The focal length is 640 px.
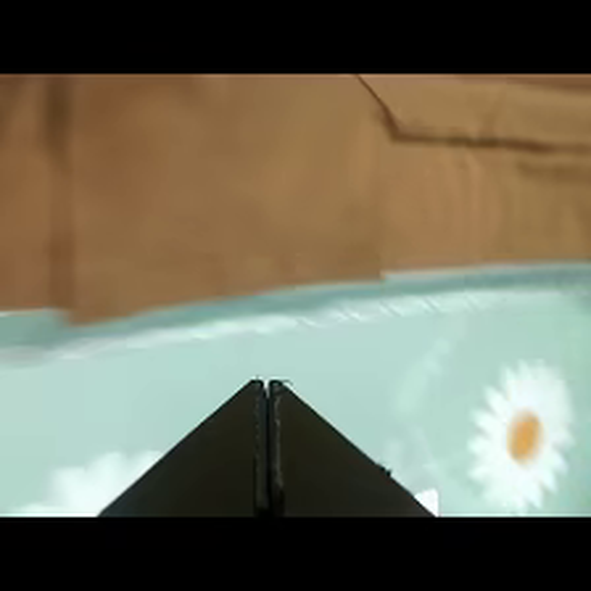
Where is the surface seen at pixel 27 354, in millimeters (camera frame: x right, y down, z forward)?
(-109, 22, 280)

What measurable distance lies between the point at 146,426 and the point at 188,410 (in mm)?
23

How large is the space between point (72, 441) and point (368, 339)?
0.180 metres

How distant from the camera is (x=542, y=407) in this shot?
1.570ft

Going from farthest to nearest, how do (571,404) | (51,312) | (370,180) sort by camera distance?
(571,404), (370,180), (51,312)

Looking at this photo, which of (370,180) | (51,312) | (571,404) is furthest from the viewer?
(571,404)

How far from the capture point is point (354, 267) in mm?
374

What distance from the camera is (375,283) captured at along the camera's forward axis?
38.4 centimetres

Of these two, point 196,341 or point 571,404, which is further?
point 571,404

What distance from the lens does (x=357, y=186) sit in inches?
14.62

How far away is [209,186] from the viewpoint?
1.056 ft

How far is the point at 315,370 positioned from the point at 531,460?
0.718ft

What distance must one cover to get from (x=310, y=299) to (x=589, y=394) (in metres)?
0.289

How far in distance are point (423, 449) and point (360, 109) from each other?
21.8 cm

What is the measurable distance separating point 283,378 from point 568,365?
0.868 feet

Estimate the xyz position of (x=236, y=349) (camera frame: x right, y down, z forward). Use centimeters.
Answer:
(-2.1, 2.3, 33.5)

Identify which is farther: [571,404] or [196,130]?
[571,404]

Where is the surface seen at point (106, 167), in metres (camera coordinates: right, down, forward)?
(-0.078, -0.064, 0.294)

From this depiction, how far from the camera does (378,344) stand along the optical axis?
388 mm

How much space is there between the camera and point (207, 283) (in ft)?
1.064

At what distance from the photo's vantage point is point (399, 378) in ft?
1.308

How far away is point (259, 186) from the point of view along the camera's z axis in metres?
0.337
